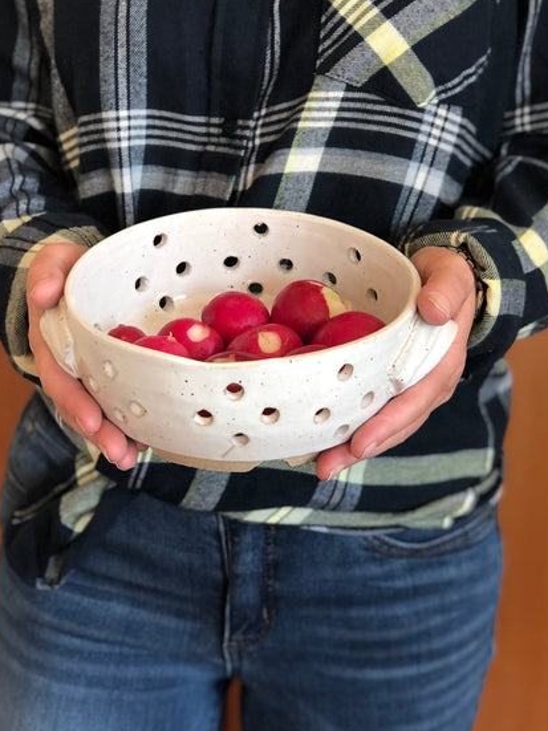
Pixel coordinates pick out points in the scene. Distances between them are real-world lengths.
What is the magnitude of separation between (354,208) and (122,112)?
193 millimetres

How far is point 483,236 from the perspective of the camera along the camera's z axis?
0.64 metres

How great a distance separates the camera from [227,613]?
732 mm

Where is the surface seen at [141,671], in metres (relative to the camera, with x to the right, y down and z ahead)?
(-0.11, 0.25, 0.76)

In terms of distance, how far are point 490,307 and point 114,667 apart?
0.42 m

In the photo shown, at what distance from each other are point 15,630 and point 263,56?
51 centimetres

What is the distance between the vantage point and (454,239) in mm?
634

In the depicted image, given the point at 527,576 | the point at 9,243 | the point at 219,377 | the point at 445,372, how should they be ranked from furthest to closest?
the point at 527,576 > the point at 9,243 > the point at 445,372 > the point at 219,377

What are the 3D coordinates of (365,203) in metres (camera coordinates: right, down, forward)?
(0.07, -0.12, 0.70)

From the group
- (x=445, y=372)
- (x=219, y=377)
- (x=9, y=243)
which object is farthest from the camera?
(x=9, y=243)

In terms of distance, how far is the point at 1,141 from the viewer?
0.78 m

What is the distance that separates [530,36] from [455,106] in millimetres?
91

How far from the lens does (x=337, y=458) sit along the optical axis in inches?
20.9

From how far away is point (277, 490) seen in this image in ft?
2.24

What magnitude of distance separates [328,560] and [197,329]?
0.25 m

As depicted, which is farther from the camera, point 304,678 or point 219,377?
point 304,678

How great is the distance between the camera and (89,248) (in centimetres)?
63

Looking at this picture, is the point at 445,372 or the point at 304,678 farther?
the point at 304,678

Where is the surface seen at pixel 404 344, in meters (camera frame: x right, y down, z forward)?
(0.07, -0.01, 0.51)

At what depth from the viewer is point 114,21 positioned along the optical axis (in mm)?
697

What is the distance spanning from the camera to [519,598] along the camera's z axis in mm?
1192

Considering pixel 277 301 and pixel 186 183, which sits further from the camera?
pixel 186 183

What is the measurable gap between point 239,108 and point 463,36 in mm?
179
